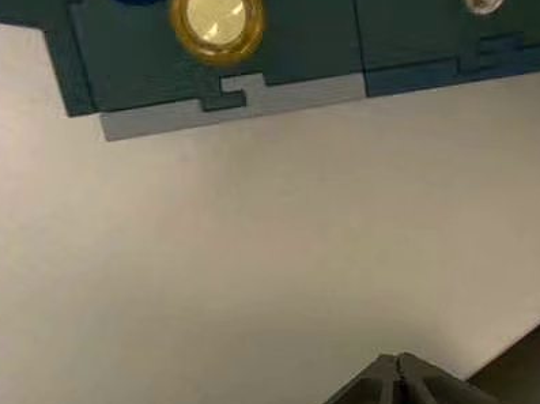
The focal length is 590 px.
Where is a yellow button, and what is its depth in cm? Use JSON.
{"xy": [218, 6], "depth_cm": 20.6}
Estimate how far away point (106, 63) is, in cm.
21.3
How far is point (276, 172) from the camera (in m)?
0.324
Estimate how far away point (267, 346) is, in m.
0.354
